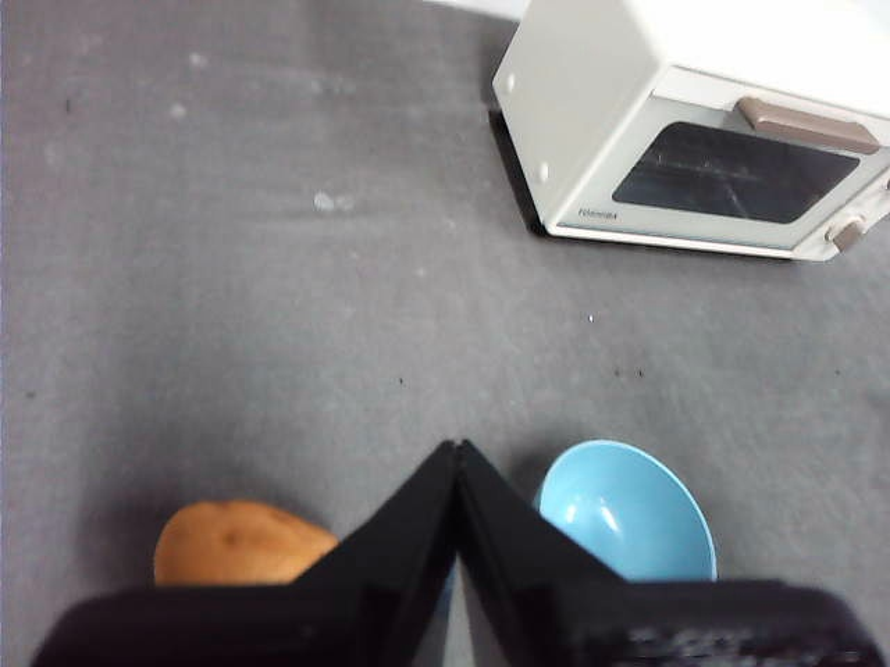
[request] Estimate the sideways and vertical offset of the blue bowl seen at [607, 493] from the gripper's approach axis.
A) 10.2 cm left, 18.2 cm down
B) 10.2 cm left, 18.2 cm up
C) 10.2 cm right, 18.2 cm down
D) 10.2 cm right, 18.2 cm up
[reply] C
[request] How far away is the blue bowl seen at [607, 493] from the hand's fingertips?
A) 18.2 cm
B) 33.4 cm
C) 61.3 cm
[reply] B
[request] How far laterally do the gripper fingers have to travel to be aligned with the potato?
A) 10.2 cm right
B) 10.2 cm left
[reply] B
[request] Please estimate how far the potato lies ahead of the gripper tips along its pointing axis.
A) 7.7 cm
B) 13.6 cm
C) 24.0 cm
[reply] B
